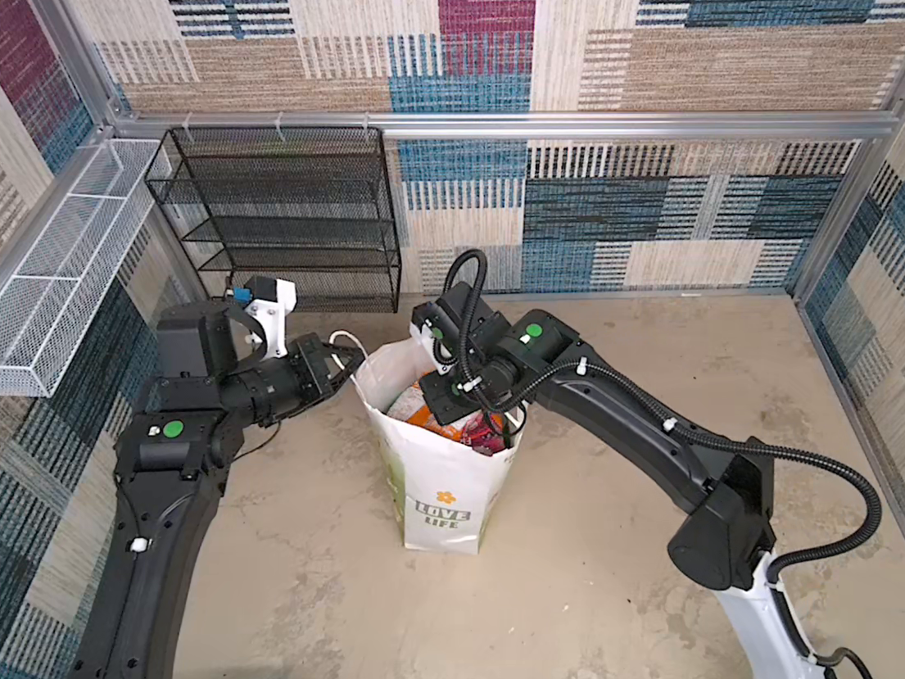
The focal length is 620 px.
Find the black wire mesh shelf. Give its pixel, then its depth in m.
(240, 205), 1.106 m
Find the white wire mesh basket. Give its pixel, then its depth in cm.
(25, 342), 71.1 cm
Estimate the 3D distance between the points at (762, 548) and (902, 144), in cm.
76.6
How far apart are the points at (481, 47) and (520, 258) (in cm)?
41.5
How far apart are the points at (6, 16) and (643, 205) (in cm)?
96.7
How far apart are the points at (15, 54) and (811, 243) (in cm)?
130.4
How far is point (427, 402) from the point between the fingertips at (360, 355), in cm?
9.9
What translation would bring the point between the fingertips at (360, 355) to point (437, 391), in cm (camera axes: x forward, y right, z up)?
2.9, 8.7, -4.3
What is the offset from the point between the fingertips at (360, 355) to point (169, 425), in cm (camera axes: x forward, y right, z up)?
-21.9, -11.1, -5.8
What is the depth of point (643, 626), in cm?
84.1
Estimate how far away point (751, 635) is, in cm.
62.2
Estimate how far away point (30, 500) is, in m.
0.783
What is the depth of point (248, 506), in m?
0.955
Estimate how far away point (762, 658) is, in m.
0.634
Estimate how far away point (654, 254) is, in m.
1.228
